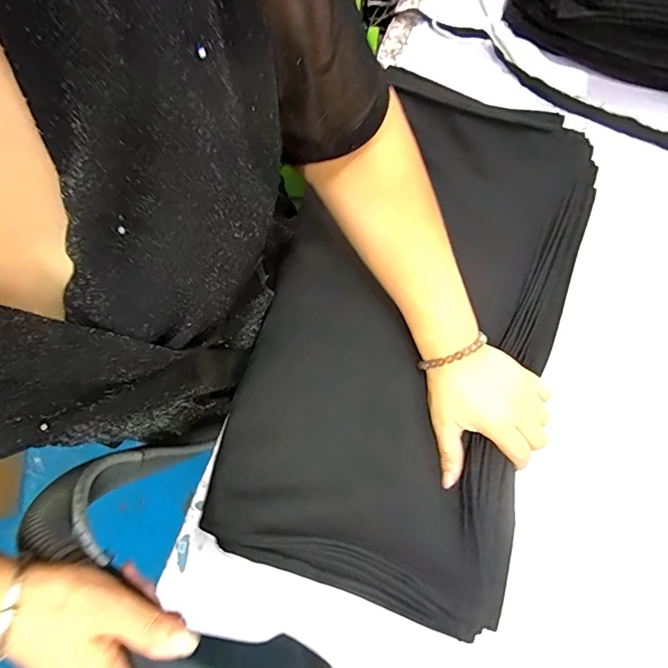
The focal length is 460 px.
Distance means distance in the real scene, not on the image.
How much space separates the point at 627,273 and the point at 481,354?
0.325 metres

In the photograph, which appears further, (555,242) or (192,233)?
(555,242)

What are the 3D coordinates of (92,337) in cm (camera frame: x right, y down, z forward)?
(-10.9, 0.2, 20.7)

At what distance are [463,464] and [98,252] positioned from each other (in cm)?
36.1

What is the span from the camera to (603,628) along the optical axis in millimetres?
487

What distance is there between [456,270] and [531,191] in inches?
5.82

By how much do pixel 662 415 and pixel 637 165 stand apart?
1.042 feet

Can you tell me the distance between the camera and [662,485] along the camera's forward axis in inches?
21.61

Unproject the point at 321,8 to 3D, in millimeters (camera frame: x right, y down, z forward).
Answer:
(-6, -167, 237)

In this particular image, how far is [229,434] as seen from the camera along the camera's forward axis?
45.8 cm

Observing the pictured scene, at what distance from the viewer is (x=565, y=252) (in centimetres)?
49.6

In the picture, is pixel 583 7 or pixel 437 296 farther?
pixel 583 7

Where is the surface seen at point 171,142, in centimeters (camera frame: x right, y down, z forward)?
(-6.4, -7.6, 18.3)

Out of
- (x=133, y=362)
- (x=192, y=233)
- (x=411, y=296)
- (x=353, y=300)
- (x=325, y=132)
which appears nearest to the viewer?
(x=192, y=233)

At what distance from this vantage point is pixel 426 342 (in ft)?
1.406

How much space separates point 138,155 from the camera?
0.582ft

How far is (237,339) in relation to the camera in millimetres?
393

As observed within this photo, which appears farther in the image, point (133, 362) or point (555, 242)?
point (555, 242)

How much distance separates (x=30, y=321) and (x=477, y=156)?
44.2 centimetres

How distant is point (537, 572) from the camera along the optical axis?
0.537m

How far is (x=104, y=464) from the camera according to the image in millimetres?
431

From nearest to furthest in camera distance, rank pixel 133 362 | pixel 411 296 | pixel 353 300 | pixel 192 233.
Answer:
1. pixel 192 233
2. pixel 133 362
3. pixel 411 296
4. pixel 353 300

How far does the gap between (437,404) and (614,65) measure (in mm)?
464
